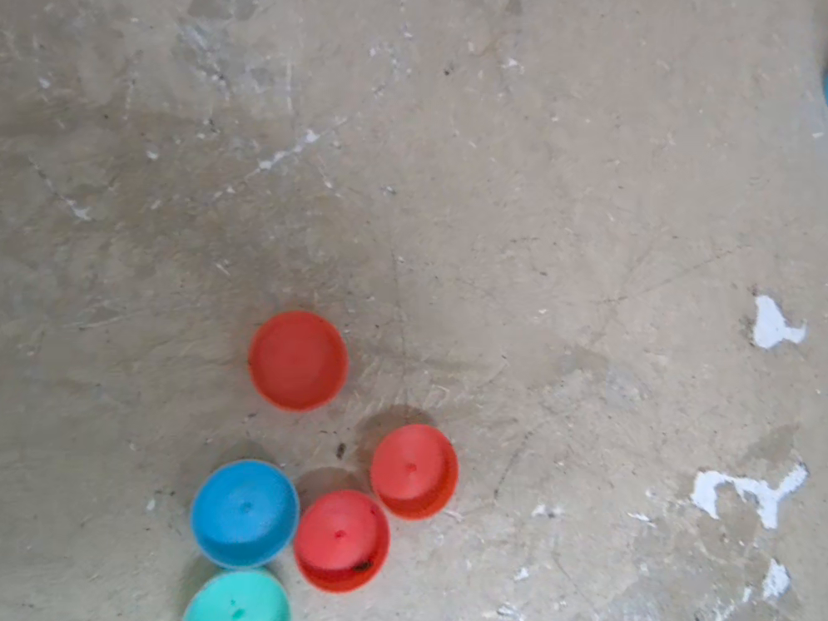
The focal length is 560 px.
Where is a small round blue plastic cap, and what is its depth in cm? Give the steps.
Location: (243, 509)
Edges: (222, 467), (268, 559)
Size in pixels = sqrt((268 - 222)**2 + (559 - 467)**2) = 103 px
Physical size ~ 2.6 cm
Distance from the camera = focal length * physical size / size in pixels = 560 * 2.6 / 103 = 14.1 cm
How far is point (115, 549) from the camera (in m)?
0.142
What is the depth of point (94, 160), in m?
0.146
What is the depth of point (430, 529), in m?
0.173
